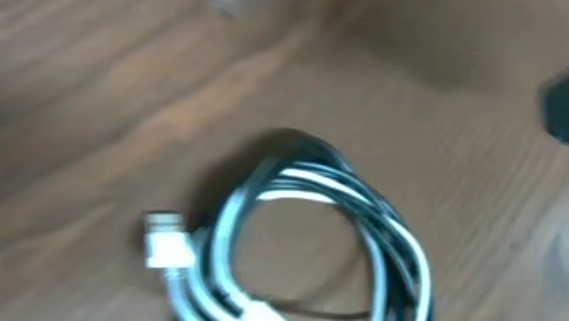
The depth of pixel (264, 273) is 24 centimetres.
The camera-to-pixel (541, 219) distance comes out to 32 centimetres.
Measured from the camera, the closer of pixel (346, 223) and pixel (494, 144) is pixel (346, 223).
